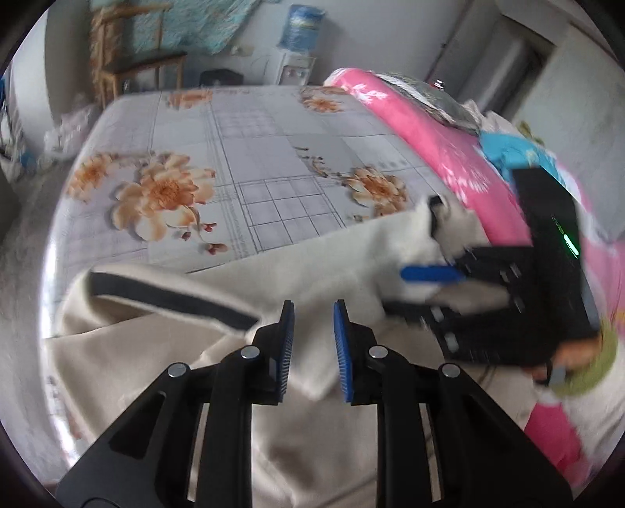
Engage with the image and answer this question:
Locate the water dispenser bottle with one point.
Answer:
(301, 27)

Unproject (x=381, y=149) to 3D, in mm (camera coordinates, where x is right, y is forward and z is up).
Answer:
(119, 390, 176)

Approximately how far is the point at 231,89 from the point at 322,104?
0.654ft

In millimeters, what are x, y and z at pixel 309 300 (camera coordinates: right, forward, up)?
(-3, 162, -35)

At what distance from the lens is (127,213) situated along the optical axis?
0.187 m

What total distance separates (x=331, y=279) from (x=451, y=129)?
2.394 feet

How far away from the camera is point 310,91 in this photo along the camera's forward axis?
482 millimetres

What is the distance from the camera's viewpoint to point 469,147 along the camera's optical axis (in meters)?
0.561

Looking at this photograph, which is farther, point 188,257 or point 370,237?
point 370,237

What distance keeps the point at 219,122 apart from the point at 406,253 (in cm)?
32.3

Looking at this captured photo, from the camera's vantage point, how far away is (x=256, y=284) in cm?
16.9

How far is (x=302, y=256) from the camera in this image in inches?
7.72

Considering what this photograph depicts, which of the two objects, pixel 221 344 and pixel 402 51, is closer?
pixel 221 344

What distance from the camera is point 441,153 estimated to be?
16.99 inches

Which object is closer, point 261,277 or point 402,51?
point 261,277

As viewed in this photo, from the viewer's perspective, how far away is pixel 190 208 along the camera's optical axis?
21.4 centimetres

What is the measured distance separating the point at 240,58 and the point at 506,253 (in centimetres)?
191.2

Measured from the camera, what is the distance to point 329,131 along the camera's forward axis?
38.2 centimetres
